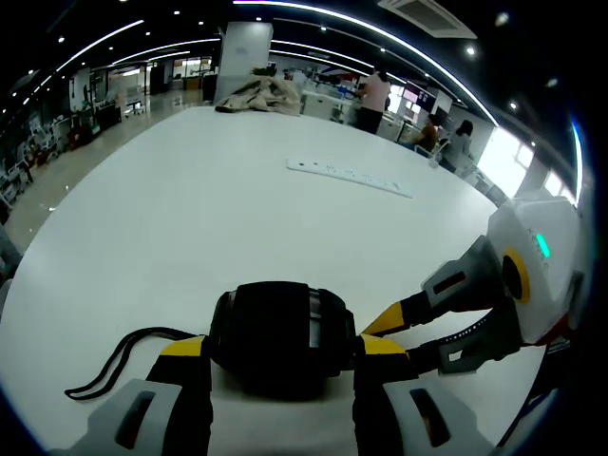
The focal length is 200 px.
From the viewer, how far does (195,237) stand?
8.28 inches

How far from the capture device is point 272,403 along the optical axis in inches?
4.56

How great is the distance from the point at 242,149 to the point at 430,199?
19.27 inches

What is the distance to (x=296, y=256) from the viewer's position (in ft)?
0.72

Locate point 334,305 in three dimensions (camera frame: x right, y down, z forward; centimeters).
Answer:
(2.0, 3.0, 9.0)

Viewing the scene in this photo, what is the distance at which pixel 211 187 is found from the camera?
10.93 inches

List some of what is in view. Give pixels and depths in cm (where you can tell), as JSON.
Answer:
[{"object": "black strap", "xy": [115, 365]}, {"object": "black tape measure", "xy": [283, 328], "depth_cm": 7.7}]

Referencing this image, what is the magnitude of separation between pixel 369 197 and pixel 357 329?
0.841ft

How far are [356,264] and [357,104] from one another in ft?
9.68

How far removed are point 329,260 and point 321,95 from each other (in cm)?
307.1

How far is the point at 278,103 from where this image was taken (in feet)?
2.42

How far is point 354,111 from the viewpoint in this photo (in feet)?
7.99

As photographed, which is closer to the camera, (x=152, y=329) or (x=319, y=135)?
(x=152, y=329)

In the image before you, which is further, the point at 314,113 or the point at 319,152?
the point at 314,113

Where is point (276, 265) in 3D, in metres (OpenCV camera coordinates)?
(-0.015, 0.025, 0.207)

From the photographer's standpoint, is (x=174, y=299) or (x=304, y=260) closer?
(x=174, y=299)

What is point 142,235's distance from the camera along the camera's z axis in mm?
194

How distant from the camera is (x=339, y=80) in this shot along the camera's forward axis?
13.246ft
